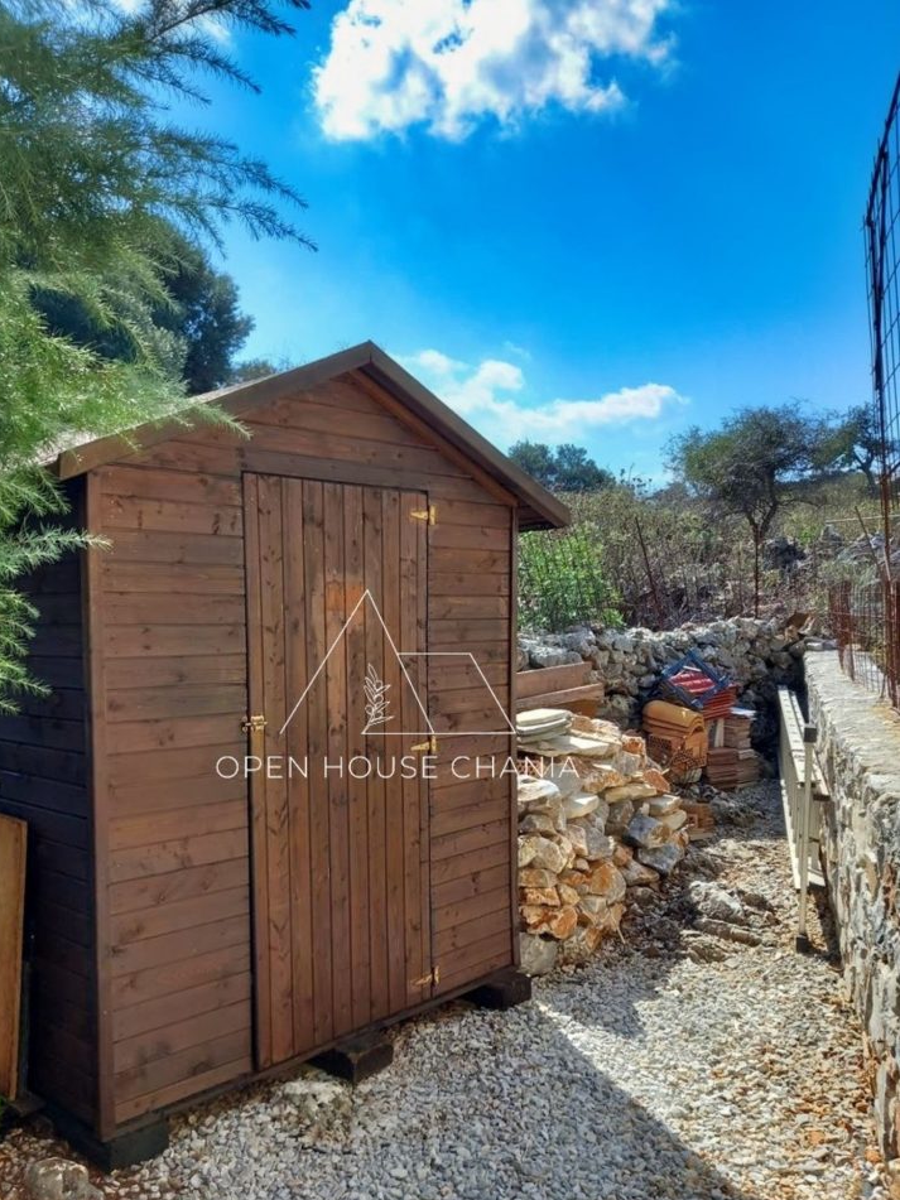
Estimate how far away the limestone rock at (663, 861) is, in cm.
569.5
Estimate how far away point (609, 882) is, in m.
5.098
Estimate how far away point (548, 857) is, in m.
4.754
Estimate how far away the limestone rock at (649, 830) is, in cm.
572.3
